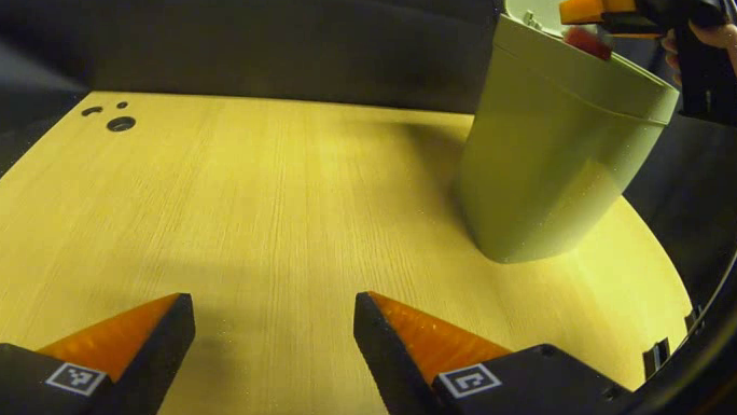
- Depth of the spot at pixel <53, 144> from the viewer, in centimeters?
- About 38.6 cm from the camera.
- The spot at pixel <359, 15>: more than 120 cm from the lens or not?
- no
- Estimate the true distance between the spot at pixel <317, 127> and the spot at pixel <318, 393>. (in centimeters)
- 48.8 cm
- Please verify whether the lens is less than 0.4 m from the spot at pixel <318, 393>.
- yes
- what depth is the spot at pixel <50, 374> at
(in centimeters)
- Maybe 5.4 cm.
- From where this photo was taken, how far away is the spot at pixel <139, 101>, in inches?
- Close to 21.3 in.
